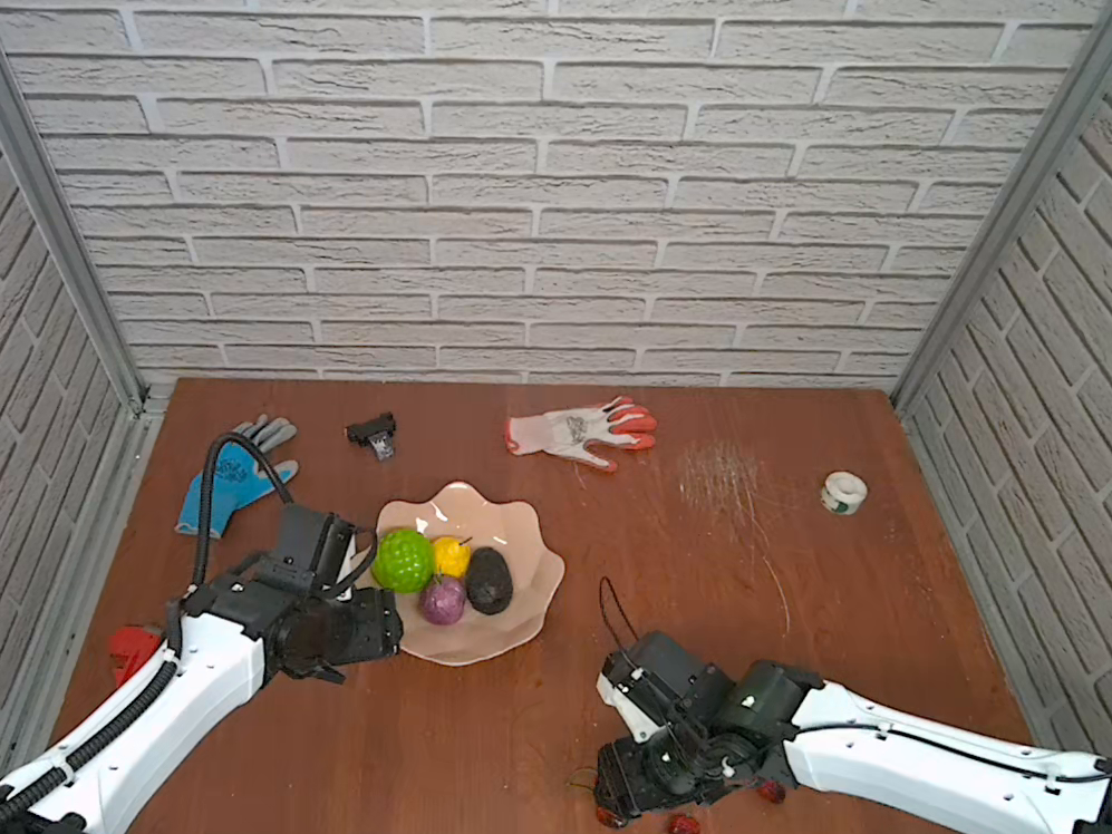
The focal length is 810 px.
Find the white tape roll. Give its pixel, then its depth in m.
(844, 493), 1.102 m
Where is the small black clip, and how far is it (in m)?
(379, 435), 1.165 m
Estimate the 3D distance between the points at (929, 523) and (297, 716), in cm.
87.7
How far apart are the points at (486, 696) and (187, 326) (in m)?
0.696
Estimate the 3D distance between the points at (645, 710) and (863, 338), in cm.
80.8
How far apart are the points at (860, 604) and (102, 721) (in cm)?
88.9
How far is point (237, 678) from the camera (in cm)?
55.9
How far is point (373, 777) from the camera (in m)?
0.874
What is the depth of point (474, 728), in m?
0.910
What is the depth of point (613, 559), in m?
1.060
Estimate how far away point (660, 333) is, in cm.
120.4
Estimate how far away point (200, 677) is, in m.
0.530
